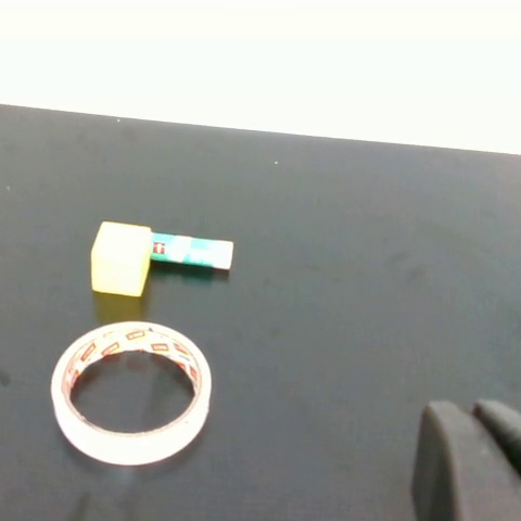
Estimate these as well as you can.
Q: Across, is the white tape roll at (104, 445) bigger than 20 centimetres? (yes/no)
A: no
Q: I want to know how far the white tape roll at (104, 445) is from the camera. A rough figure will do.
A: 37 centimetres
